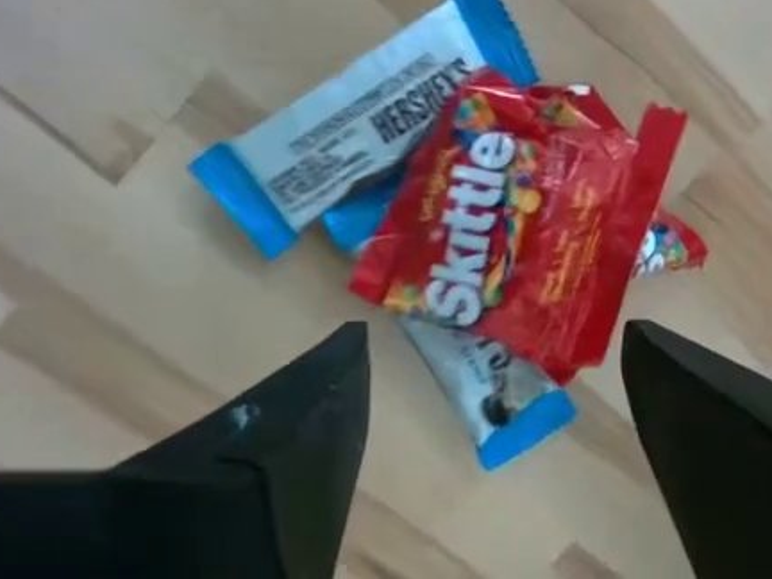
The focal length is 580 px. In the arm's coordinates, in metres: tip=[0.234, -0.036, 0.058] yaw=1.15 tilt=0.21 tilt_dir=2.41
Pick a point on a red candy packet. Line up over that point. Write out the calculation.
Red candy packet: pixel (499, 256)
Spot straight below the gripper: (489, 300)
Gap right in the image ≈ 0.003 m
Gap up in the image ≈ 0.011 m
Image right, in the arm's axes = (cos(yaw), sin(yaw)) = (cos(1.15), sin(1.15)) = (0.408, 0.913)
Image up, in the arm's axes = (-sin(yaw), cos(yaw)) = (-0.913, 0.408)
Move = gap right × image right + gap up × image up = 0.003 × (0.408, 0.913) + 0.011 × (-0.913, 0.408) = (-0.009, 0.007) m
New position = tip + move = (0.234, -0.036) + (-0.009, 0.007) = (0.225, -0.029) m
Length of the move = √((-0.009)² + 0.007²) = 0.011 m
Lined up to begin with (within 0.02 m)? 0.011 < 0.02, so yes
